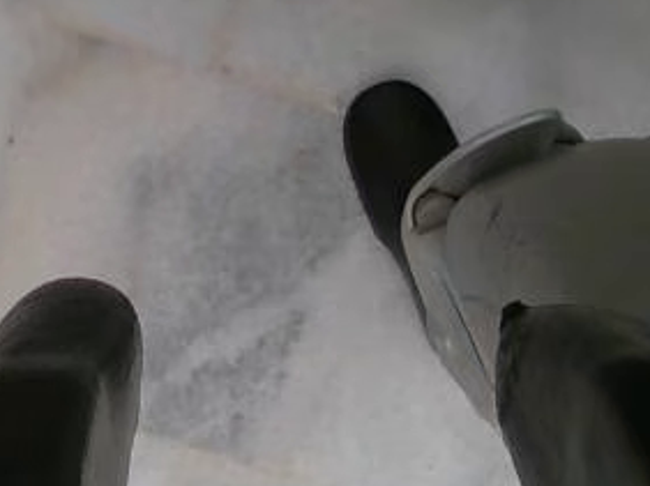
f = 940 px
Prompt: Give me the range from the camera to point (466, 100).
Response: Roughly 24.9 inches from the viewpoint.

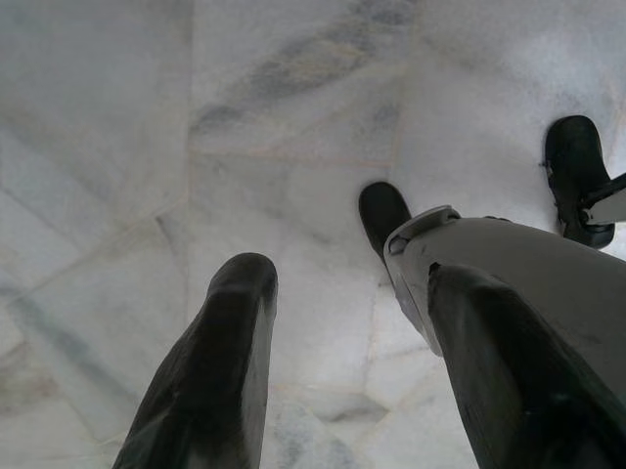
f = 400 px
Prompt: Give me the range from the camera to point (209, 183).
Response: Roughly 25.3 inches from the viewpoint.

